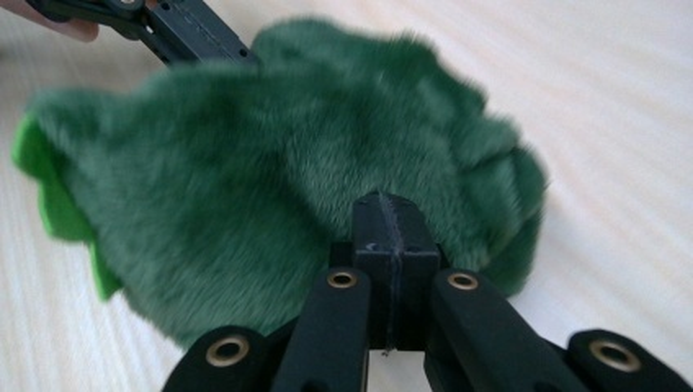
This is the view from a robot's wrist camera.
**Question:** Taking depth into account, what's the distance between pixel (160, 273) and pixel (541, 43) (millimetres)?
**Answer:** It's about 232 mm.

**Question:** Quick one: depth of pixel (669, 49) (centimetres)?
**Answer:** Somewhere near 19.9 cm.

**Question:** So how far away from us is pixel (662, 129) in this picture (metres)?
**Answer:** 0.175 m or so.

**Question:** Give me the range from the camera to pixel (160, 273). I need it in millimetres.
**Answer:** It's roughly 101 mm from the lens.

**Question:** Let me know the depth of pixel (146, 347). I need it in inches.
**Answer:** Somewhere near 5.8 in.

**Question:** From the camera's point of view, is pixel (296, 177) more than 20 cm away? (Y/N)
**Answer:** N

